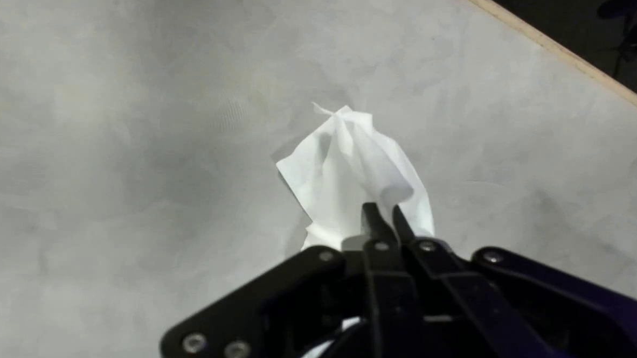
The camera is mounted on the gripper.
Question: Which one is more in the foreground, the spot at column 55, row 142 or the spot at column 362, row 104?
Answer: the spot at column 55, row 142

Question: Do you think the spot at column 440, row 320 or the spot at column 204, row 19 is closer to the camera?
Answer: the spot at column 440, row 320

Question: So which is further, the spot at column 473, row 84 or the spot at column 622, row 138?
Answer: the spot at column 622, row 138

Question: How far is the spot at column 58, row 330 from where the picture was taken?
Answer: 8.8 in

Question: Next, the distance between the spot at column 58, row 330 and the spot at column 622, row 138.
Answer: 17.2 in

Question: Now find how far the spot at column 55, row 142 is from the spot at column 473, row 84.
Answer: 10.6 in

